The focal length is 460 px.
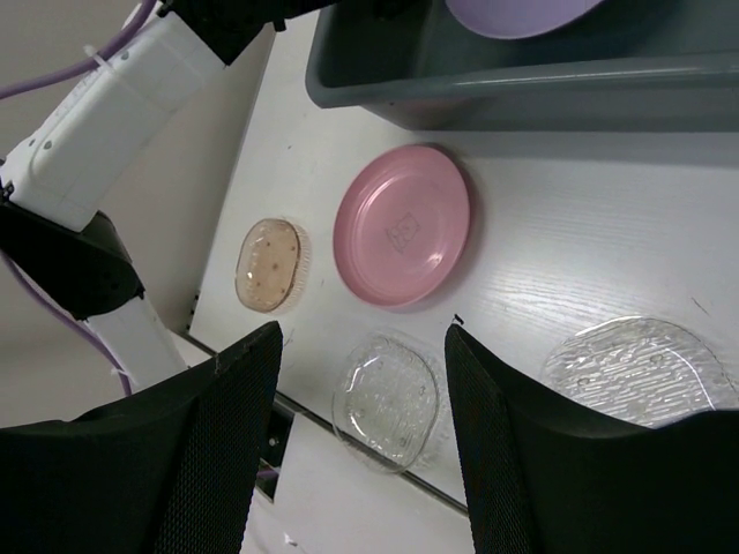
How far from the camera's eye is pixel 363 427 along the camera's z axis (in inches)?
21.37

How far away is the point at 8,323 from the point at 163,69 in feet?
1.90

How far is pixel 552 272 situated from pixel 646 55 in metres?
0.22

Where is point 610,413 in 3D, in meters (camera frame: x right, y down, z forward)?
(0.197, 0.120, 0.385)

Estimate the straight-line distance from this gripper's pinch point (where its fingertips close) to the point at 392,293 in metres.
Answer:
0.40

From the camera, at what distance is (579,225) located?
43.0cm

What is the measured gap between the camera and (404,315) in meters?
0.54

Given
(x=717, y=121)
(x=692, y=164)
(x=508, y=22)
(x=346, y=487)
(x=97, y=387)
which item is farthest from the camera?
(x=97, y=387)

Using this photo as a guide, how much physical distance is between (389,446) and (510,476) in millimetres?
472

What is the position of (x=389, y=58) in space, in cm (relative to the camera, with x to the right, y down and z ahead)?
(1.2, -26.8, 56.0)

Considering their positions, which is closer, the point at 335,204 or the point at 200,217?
the point at 335,204

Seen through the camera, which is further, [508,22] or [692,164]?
[508,22]

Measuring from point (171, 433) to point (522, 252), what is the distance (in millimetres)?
430

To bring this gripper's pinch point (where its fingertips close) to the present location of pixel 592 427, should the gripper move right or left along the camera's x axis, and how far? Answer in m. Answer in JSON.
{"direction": "right", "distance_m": 0.037}

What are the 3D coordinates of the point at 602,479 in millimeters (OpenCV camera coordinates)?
(24, 22, 49)

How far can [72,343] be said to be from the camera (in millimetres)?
746

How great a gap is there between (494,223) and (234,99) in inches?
24.23

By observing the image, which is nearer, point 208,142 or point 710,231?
point 710,231

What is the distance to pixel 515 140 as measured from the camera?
0.49 m

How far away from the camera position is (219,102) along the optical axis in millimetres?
841

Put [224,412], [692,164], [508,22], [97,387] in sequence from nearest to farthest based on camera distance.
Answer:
[224,412] → [692,164] → [508,22] → [97,387]

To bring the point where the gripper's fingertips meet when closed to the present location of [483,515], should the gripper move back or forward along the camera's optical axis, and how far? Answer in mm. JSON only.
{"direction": "back", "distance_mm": 59}

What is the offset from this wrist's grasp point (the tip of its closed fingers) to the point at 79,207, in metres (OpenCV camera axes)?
(-0.225, -0.070, 0.196)

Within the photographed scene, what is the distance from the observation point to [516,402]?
0.270 ft

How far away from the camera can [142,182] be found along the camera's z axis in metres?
0.77

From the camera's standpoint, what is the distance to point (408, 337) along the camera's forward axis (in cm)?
52.8

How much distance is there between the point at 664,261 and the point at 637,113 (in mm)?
125
